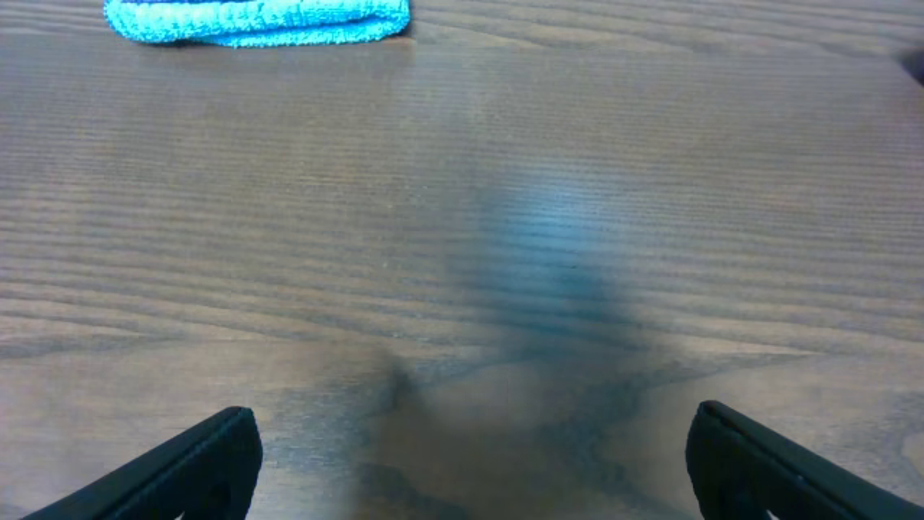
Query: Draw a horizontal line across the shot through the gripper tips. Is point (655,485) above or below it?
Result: In the shot, point (655,485) is below the gripper tips.
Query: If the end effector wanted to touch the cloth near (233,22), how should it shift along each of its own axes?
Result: In the gripper frame, the offset from the fingertips to the cloth near (233,22) is 125 mm to the left, 77 mm up and 212 mm forward.
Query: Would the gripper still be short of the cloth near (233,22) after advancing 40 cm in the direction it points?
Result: No
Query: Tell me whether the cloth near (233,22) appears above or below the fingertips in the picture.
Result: The cloth near (233,22) appears above the fingertips in the picture.
